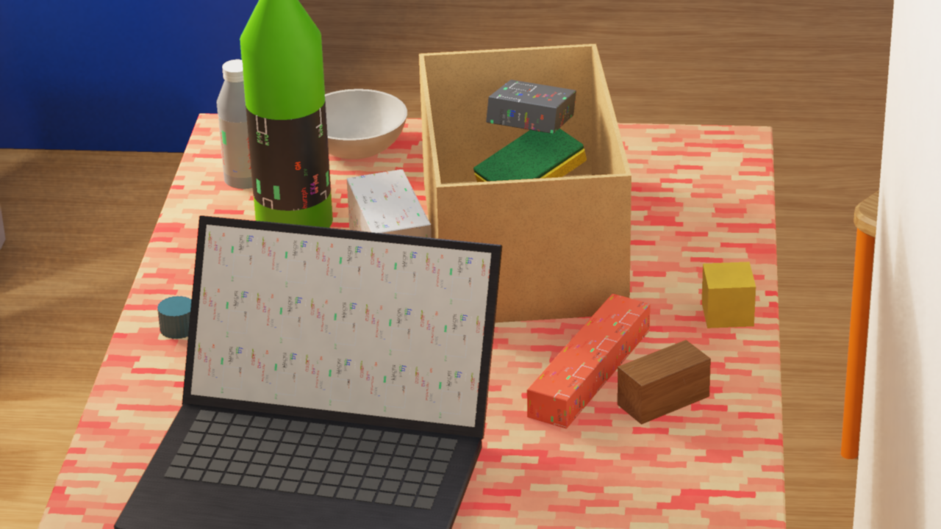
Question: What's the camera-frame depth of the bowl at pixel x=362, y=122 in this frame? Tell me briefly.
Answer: 2.87 m, roughly.

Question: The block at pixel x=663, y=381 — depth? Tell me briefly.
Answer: Somewhere near 2.34 m.

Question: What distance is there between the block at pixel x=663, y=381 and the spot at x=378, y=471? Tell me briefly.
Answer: Just about 0.30 m.

